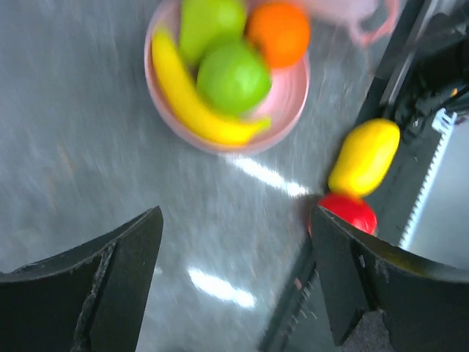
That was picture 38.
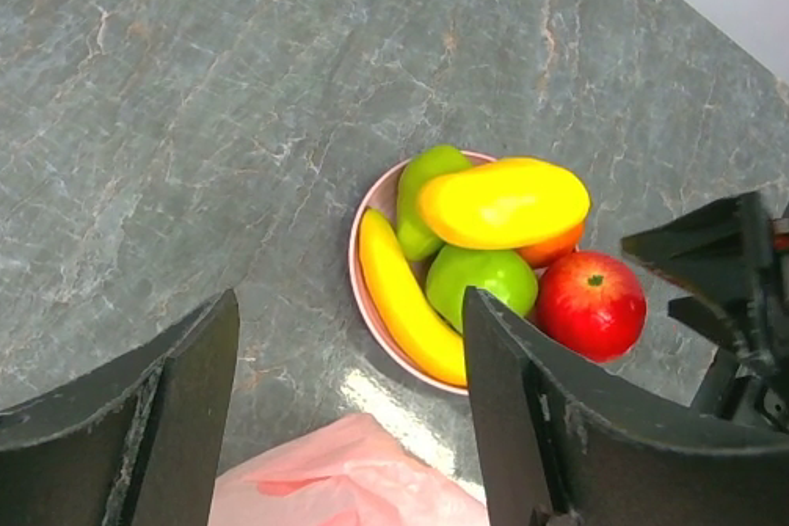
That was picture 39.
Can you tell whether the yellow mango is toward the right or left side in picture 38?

right

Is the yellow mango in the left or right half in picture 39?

right

